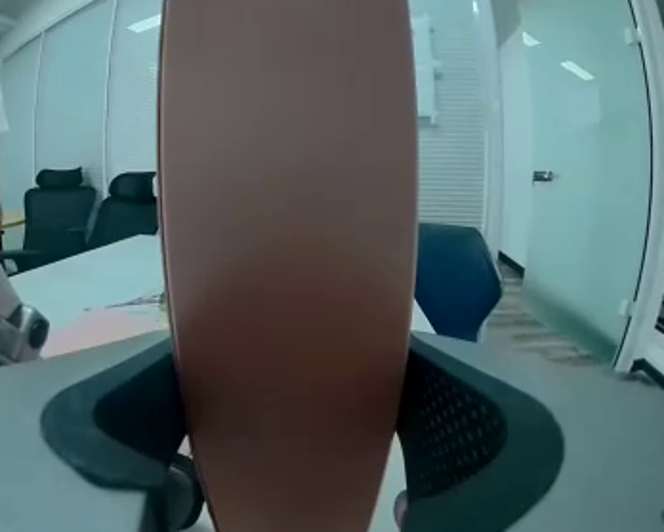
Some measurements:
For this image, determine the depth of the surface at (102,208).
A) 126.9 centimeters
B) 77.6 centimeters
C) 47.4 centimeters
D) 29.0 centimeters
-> A
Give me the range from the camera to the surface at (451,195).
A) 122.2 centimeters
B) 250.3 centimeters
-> A
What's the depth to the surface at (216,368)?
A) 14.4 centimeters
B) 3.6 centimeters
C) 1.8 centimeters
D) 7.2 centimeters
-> D
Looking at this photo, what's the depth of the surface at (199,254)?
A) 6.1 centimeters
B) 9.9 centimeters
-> A
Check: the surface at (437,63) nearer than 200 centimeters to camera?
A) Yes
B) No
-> A
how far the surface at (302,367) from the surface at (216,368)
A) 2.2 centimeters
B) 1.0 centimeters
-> A
